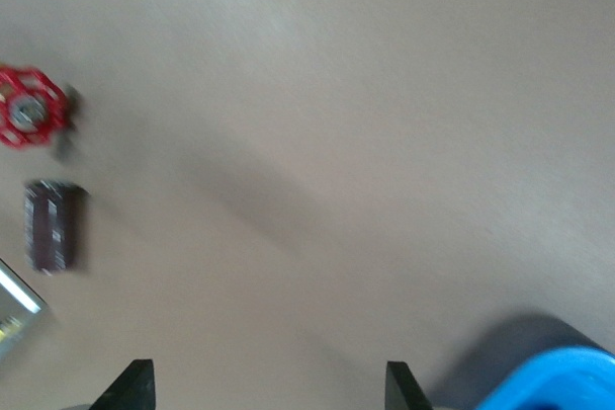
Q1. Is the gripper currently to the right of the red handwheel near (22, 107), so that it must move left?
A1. Yes.

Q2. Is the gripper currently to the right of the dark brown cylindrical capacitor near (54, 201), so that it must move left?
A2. Yes.

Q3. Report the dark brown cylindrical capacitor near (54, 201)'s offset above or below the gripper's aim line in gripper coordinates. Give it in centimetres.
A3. up: 7.5

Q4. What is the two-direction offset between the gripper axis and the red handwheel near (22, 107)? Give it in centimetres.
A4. left: 15.6, up: 13.3

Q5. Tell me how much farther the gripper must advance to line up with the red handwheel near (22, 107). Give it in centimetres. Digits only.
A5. 8.5

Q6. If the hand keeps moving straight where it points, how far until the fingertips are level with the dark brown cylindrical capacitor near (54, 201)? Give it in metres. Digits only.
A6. 0.109

